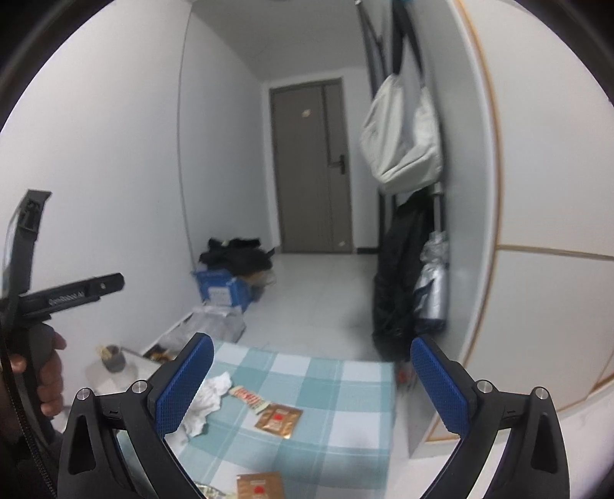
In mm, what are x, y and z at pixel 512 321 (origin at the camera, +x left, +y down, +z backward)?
(-368, 100, -313)

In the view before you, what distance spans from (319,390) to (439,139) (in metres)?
0.548

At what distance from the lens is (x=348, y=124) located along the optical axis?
2.122 metres

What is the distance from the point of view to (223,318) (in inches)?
47.31

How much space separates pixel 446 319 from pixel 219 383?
0.483m

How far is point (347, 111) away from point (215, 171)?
4.954ft

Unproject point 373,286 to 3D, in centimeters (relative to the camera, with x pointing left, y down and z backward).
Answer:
(-15.5, 4.8, -58.3)

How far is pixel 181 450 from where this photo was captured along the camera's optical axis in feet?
0.804

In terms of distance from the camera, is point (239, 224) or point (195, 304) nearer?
point (195, 304)

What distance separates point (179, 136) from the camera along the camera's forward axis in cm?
111.9

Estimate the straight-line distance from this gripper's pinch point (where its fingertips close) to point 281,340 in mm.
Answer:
1139

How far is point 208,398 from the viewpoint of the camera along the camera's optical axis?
1.149 ft

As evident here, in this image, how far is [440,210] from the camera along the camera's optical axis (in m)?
0.470

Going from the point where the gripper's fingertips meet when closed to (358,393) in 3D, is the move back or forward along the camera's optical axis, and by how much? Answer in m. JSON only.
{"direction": "forward", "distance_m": 0.238}

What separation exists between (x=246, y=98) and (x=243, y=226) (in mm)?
1314

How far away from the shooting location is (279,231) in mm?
2655

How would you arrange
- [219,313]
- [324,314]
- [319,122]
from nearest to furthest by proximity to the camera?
[219,313] → [324,314] → [319,122]

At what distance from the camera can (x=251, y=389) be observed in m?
0.390

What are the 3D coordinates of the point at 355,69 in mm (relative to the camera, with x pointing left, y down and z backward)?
(-462, -2121, -1863)

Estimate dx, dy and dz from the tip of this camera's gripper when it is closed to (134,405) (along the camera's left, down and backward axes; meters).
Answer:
(0.057, 0.007, 0.080)

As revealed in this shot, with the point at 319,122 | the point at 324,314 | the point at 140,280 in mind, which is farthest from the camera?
the point at 319,122

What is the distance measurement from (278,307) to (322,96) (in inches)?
86.11

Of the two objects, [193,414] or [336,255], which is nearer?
[193,414]

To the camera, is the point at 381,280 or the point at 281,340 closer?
the point at 381,280

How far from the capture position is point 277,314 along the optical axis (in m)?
1.450

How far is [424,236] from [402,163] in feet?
0.554

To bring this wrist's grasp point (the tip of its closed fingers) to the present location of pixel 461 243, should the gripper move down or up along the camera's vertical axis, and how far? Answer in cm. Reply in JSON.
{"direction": "up", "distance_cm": 8.0}
